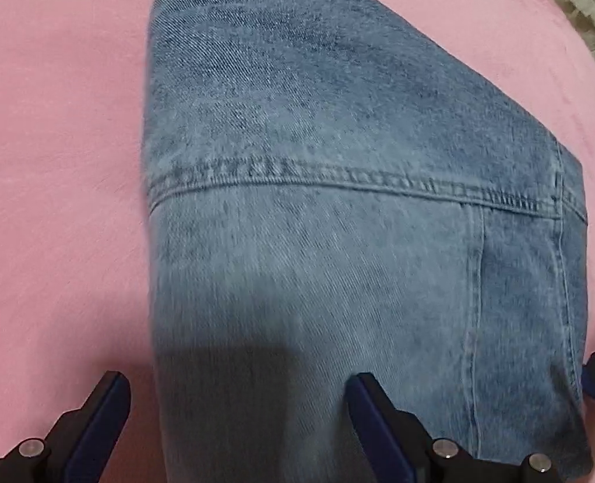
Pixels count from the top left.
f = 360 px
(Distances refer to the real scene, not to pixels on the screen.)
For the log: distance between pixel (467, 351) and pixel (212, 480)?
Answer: 131 millimetres
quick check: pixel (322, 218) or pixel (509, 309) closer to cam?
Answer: Pixel (322, 218)
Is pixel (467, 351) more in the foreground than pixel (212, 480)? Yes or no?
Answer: No
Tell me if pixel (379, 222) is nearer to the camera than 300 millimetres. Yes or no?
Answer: Yes
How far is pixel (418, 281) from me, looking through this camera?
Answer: 151 millimetres
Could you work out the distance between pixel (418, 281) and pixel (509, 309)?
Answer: 72 millimetres
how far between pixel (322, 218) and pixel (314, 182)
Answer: 14 millimetres
